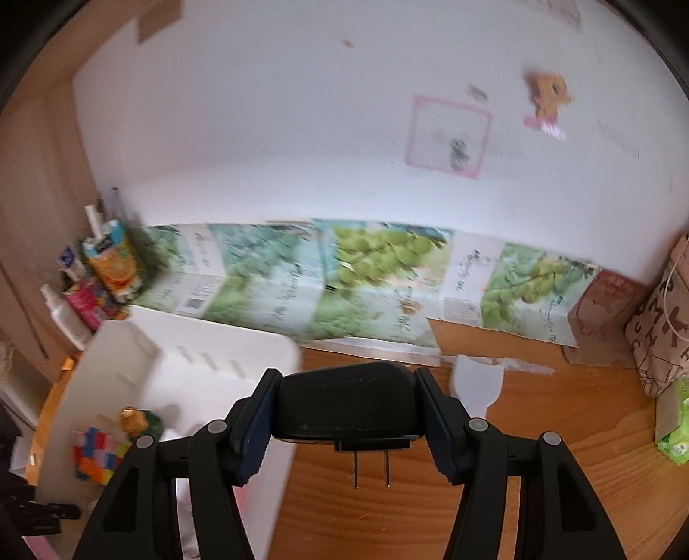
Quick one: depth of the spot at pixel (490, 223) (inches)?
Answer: 9.5
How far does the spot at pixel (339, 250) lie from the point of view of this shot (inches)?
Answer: 12.1
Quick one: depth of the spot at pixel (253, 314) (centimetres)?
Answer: 32.3
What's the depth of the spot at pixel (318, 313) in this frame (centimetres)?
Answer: 32.0
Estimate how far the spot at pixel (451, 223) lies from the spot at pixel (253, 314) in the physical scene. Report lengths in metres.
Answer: 0.256
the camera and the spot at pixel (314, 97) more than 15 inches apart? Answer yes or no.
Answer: no
